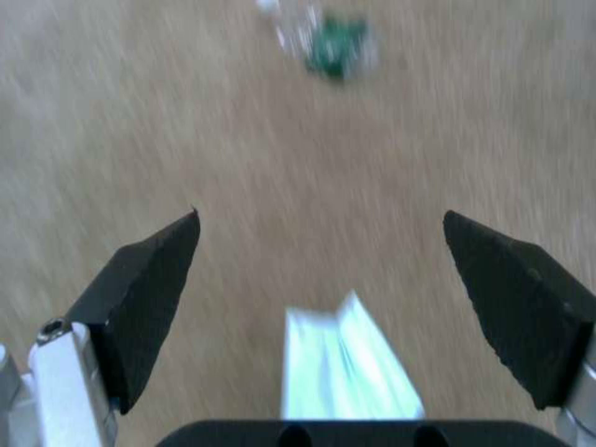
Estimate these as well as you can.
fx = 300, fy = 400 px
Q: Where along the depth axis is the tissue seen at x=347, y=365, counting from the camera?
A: It's about 22.8 cm away.
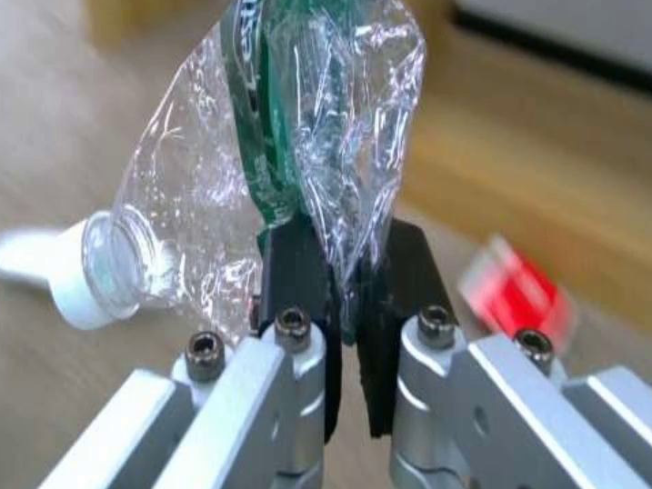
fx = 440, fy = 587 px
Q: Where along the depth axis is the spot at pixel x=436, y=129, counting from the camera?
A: It's about 76.0 cm away.
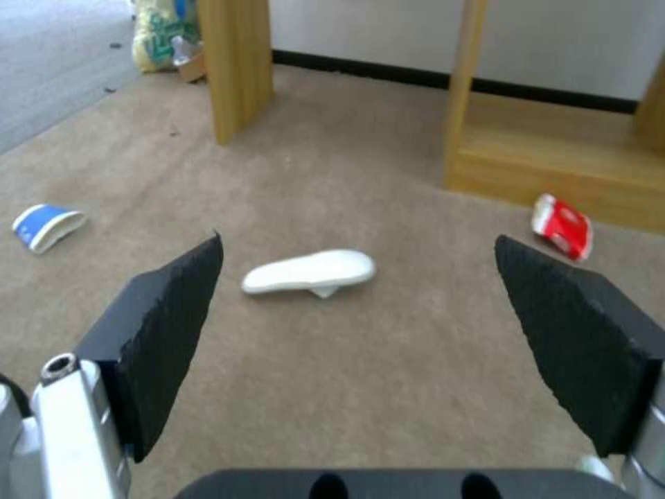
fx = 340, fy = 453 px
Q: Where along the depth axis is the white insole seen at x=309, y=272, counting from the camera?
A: It's about 64.2 cm away.
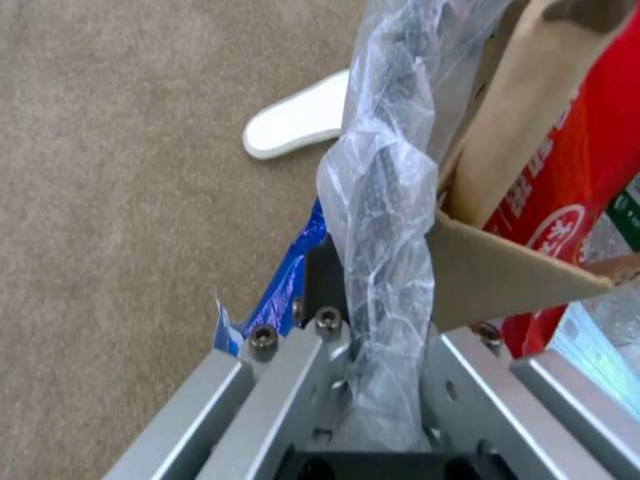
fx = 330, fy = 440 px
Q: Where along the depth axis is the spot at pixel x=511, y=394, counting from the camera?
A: It's about 7.0 cm away.
